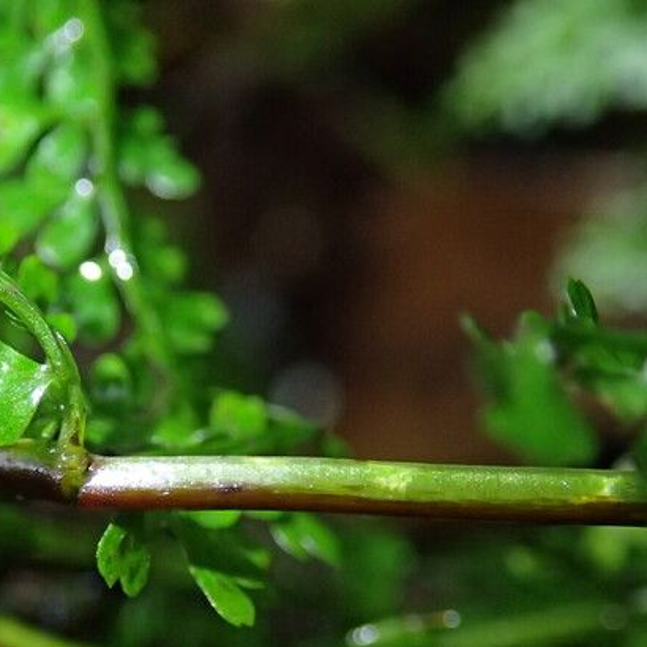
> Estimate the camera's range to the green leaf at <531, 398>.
5.2 inches
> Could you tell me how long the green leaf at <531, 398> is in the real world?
0.5 inches
